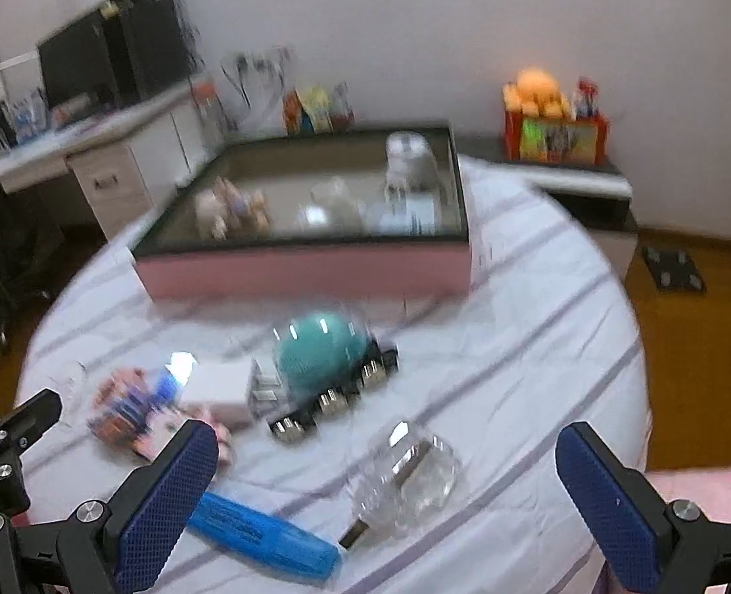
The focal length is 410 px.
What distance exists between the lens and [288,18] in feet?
3.82

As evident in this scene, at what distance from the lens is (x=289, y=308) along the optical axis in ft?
1.02

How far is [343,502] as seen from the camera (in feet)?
0.64

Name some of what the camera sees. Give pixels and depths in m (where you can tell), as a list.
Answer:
- teal dome [319,350]: 0.249 m
- pink box [312,272]: 0.298 m
- blue marker [266,533]: 0.172 m
- round table [523,321]: 0.271 m
- clear plug [407,475]

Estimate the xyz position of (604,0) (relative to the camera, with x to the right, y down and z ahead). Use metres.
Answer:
(0.776, -1.004, 0.900)

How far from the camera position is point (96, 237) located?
6.540ft

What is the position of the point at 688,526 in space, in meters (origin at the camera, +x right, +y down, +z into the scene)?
(0.064, 0.045, 0.051)

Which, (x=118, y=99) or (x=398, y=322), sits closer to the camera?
(x=398, y=322)

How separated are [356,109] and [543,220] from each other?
1199 mm

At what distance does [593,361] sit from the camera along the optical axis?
237 mm

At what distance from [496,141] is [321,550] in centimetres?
138.8

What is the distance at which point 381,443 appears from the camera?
0.22 meters

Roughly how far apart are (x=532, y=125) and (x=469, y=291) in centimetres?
104.3

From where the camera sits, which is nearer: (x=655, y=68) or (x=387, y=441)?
(x=387, y=441)

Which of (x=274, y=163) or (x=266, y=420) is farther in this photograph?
(x=274, y=163)

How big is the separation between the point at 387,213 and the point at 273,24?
128.9cm

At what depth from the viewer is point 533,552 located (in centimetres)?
15.8

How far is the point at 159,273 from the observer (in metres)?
0.32
